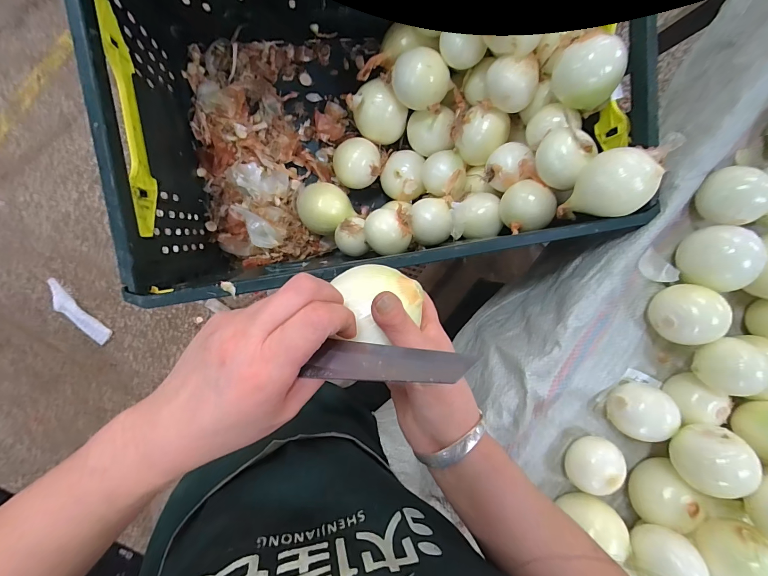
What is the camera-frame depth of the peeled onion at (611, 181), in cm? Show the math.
Edges: (558, 214), (664, 169)
True span across the line of sight ≈ 13.3 cm
Span in pixels = √((664 − 558)² + (214 − 169)²) = 115 px
Focal length ≈ 350 px
Distance from the camera = focal length × true span ÷ span in pixels = 350 × 13.3 ÷ 115 = 40.5 cm
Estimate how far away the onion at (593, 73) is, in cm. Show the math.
Edges: (590, 34), (589, 113)
True span across the line of sight ≈ 9.8 cm
Span in pixels = √((590 − 589)² + (113 − 34)²) = 79 px
Distance from the camera = focal length × true span ÷ span in pixels = 350 × 9.8 ÷ 79 = 43.4 cm
